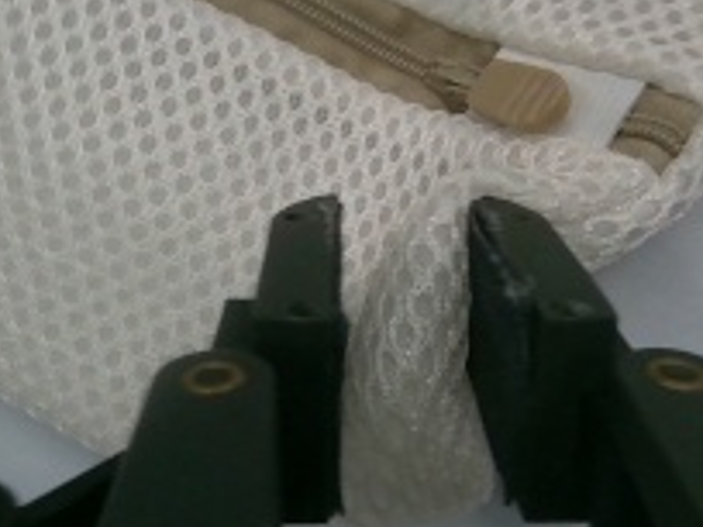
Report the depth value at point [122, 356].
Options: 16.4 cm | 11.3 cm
11.3 cm

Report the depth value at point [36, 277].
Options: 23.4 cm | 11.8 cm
11.8 cm

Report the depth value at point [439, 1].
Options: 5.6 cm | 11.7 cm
11.7 cm

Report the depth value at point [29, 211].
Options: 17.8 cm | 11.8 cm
11.8 cm

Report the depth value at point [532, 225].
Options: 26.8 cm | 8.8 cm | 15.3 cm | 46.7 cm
8.8 cm

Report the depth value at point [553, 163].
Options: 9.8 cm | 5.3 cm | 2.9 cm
9.8 cm

